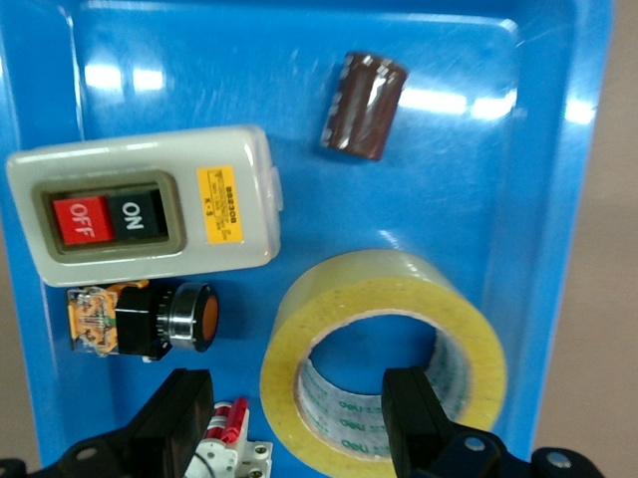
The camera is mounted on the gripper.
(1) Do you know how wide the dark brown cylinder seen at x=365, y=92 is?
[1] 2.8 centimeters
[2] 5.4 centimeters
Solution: [1] 2.8 centimeters
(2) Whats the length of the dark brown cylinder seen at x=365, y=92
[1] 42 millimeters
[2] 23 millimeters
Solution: [1] 42 millimeters
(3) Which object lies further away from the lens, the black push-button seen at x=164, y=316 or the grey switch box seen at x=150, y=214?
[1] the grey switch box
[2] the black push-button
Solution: [2] the black push-button
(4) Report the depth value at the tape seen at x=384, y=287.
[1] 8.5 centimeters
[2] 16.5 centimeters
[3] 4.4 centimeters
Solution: [2] 16.5 centimeters
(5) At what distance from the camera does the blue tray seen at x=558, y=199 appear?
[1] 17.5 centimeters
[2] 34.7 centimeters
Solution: [1] 17.5 centimeters
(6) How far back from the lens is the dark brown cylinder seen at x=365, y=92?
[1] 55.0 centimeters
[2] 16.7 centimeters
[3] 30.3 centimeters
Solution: [2] 16.7 centimeters
